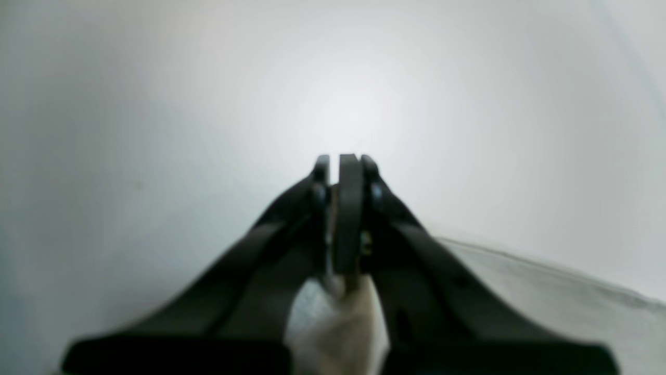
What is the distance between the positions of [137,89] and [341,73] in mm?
108

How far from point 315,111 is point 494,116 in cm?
10.9

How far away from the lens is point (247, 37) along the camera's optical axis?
15.7 cm

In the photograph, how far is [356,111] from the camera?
160mm

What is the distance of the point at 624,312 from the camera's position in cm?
16.2

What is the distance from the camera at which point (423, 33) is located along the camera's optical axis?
0.172 m

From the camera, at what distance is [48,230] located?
130mm

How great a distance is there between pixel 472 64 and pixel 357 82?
75 mm

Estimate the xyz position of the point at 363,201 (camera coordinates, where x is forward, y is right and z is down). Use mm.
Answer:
(98, 9, 4)

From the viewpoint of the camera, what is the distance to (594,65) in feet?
0.615

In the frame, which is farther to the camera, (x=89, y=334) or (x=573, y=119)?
(x=573, y=119)

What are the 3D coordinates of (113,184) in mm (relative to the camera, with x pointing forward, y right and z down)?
(137, -110, -3)

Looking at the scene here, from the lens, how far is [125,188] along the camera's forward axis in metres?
0.137

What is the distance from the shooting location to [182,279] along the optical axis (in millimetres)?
135

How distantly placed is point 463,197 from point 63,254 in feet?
0.670

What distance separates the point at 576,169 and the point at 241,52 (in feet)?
0.698

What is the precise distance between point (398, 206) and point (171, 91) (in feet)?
0.436

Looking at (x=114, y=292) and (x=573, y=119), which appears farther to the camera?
(x=573, y=119)

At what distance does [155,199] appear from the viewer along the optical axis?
139mm

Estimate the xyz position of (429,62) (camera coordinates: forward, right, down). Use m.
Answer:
(0.170, 0.055, -0.077)
